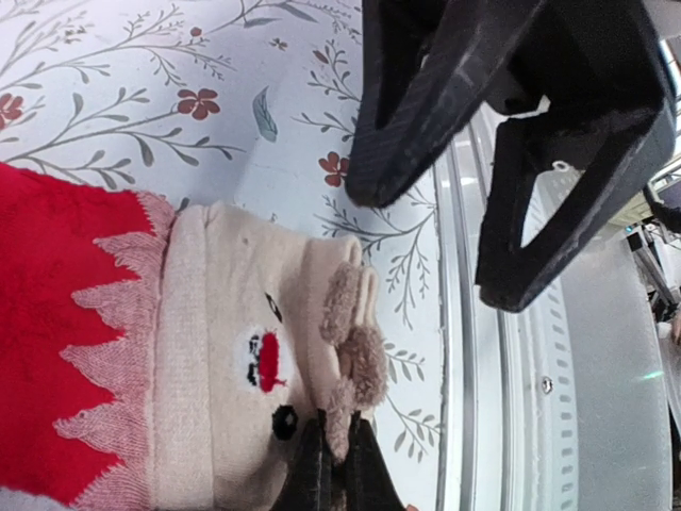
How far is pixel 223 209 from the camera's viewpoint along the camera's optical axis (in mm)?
98

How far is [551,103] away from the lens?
107 mm

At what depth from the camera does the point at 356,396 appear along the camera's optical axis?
0.090 metres

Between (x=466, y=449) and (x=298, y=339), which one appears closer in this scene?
(x=298, y=339)

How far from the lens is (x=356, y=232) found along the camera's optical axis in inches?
5.52

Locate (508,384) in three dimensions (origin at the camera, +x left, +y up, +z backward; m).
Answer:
(-0.083, -0.065, -0.155)

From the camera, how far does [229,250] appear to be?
0.093m

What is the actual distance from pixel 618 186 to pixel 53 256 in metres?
0.141

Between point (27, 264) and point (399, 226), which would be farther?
point (399, 226)

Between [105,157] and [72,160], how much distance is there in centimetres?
1.1

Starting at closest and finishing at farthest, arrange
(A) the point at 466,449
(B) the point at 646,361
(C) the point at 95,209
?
(C) the point at 95,209 → (A) the point at 466,449 → (B) the point at 646,361

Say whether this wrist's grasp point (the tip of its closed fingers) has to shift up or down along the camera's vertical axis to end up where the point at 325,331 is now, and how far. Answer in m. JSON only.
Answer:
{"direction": "up", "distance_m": 0.030}

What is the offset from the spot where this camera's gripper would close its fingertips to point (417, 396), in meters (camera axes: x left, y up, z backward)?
(-0.029, -0.002, -0.031)

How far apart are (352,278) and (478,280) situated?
3.5 centimetres

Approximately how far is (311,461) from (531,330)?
6.28 inches

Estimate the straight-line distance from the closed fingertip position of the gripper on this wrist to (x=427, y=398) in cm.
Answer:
4.7

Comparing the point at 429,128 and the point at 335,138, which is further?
the point at 335,138

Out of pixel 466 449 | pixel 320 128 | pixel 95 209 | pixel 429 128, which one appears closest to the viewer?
pixel 429 128

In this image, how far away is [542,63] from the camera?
0.309 feet

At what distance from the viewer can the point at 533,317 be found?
188 mm

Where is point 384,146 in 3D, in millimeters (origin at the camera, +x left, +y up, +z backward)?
(-9, 19, -64)

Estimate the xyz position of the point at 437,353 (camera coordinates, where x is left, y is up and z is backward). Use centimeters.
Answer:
(-4.0, -4.2, -13.8)

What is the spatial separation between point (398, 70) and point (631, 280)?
519 mm

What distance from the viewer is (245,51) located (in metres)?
0.149

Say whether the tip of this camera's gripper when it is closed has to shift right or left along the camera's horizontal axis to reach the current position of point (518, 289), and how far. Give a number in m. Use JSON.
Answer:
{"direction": "right", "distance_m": 0.044}

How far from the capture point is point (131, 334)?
7.1cm

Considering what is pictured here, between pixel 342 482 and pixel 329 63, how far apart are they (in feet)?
0.628
